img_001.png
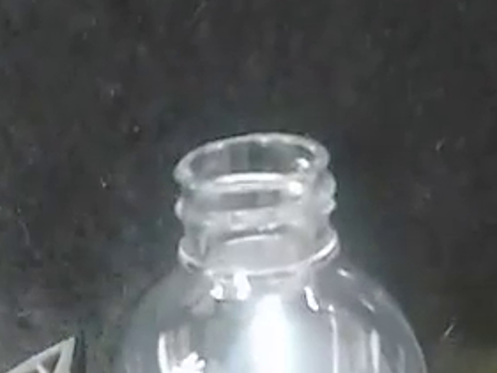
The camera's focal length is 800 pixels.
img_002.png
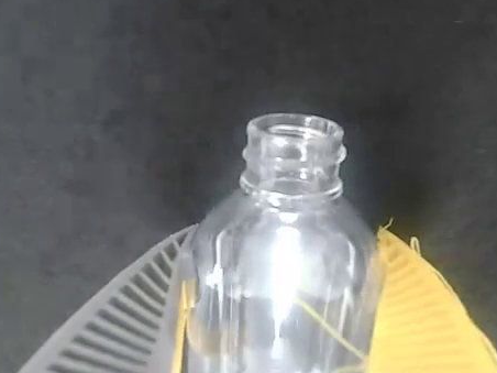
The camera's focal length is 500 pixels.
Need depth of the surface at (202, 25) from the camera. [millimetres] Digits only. 113
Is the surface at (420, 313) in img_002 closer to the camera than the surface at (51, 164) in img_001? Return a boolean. true
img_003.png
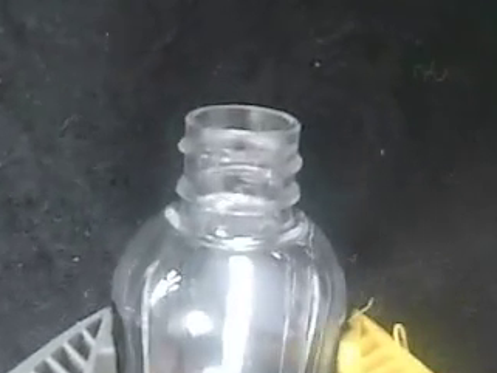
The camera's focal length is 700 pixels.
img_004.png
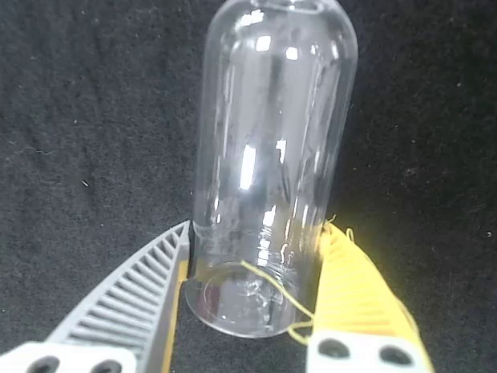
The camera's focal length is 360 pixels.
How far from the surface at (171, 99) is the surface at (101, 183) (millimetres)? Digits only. 47
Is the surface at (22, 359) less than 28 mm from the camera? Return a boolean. false
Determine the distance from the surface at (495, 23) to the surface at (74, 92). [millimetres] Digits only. 149
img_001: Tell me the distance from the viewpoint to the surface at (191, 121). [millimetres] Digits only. 117
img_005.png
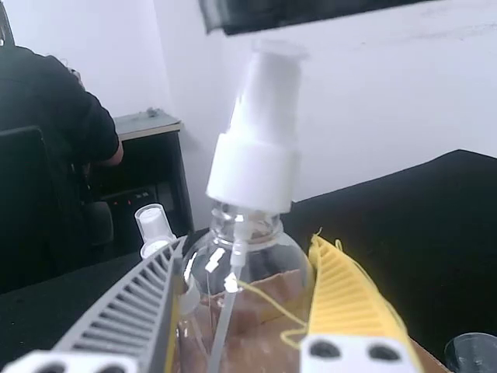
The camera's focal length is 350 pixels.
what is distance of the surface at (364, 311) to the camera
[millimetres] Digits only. 89
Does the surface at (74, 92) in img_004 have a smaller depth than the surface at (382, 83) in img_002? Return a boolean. false
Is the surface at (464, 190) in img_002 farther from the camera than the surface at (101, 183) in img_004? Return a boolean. false
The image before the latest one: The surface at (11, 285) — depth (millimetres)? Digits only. 174
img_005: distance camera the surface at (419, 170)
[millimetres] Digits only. 703
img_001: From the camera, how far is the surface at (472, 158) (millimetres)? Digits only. 122
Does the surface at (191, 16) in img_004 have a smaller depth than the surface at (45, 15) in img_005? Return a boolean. true
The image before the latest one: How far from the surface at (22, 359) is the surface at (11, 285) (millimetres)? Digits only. 127
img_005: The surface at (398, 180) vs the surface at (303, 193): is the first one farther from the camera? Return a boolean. false
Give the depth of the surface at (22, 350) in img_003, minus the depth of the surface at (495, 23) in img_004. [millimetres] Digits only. 29
